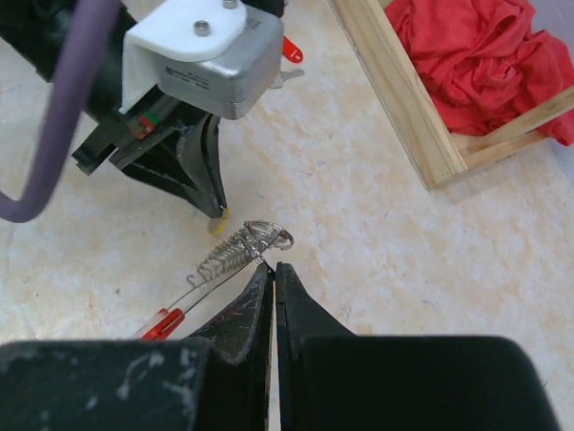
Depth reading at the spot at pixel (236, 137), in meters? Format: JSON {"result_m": 0.370}
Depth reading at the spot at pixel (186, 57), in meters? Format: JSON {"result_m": 0.134}
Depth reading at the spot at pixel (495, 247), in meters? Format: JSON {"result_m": 0.453}
